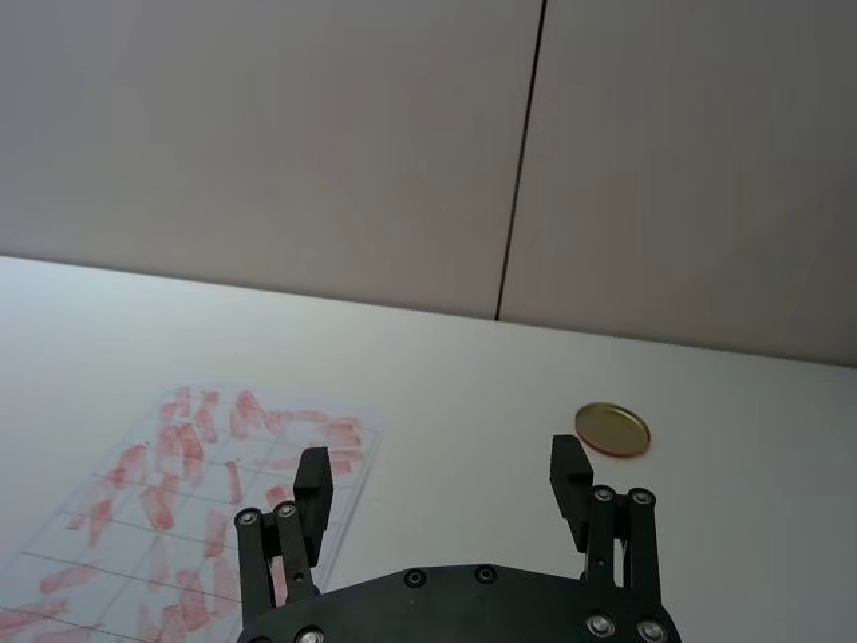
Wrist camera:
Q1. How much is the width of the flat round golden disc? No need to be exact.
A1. 6cm

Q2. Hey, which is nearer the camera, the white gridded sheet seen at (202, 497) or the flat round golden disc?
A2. the white gridded sheet

